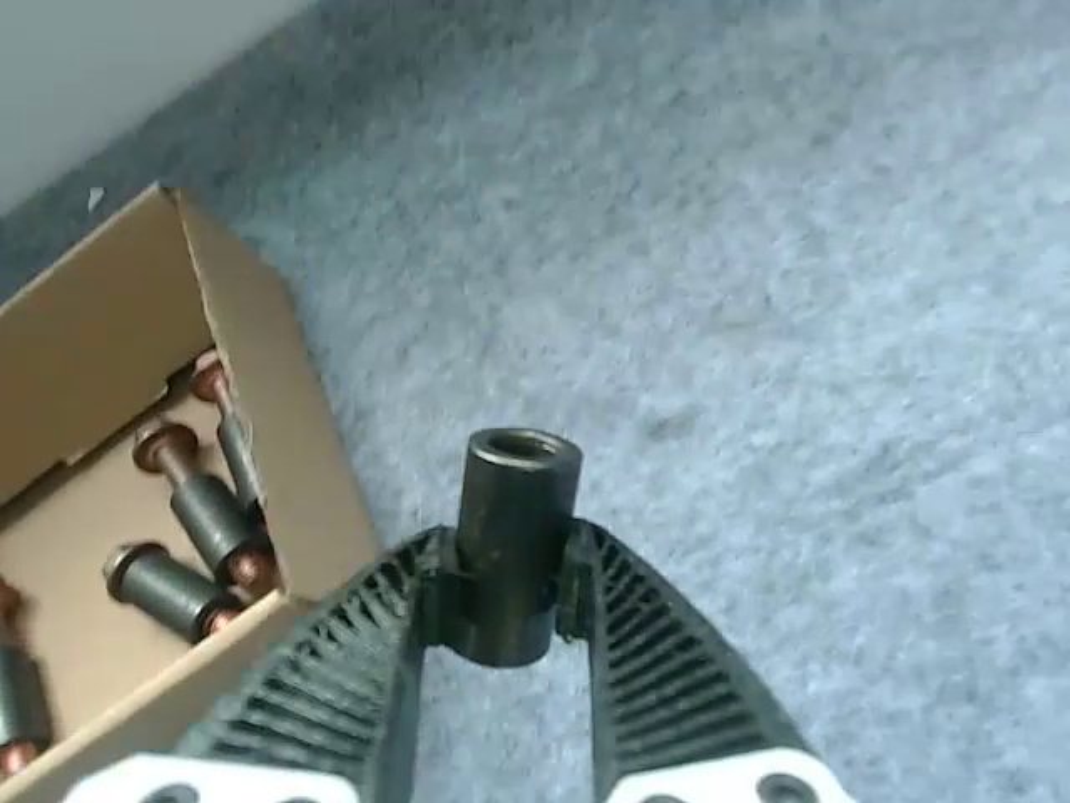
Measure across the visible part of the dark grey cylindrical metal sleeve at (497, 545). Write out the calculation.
True span ≈ 1.7 cm
Edge pixels: (454, 540), (562, 554)
Span in the image = √((562 - 454)² + (554 - 540)²) = 109 px
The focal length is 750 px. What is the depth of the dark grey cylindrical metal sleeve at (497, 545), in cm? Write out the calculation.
Distance from the camera = focal length · true span / span in the image = 750 · 1.7 / 109 = 11.7 cm
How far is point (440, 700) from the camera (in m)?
0.197
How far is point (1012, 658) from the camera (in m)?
0.154
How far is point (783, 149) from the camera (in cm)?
22.1
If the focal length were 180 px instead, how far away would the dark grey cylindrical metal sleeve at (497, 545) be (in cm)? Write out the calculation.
Distance from the camera = focal length · true span / span in the image = 180 · 1.7 / 109 = 2.8 cm
